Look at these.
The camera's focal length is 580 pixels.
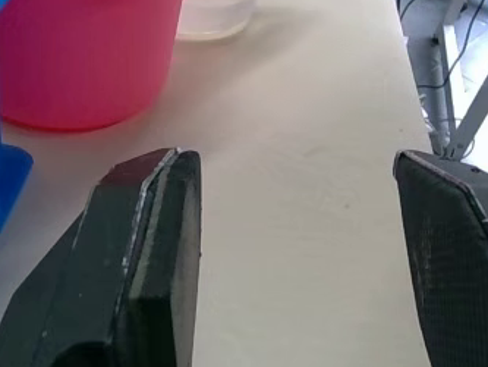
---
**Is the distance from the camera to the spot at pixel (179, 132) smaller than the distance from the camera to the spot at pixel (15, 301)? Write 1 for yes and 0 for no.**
0

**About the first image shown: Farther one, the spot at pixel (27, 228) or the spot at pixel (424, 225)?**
spot at pixel (27, 228)

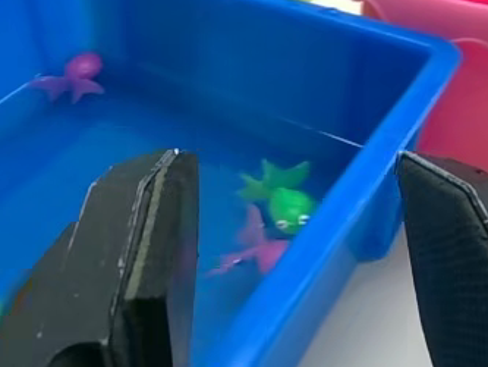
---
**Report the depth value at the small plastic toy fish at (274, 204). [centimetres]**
23.1

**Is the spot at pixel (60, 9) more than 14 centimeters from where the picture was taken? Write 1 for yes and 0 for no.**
1

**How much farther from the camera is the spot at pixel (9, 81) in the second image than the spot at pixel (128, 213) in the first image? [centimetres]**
19.6

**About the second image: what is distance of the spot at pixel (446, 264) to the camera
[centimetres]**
7.4

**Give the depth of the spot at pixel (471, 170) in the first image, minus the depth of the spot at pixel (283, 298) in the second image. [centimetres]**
-4.9

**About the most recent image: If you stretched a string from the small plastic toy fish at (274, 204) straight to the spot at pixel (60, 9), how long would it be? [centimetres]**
14.1

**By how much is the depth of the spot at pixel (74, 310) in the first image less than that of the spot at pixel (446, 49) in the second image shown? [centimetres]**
15.1

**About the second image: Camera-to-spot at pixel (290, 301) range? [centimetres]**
12.7

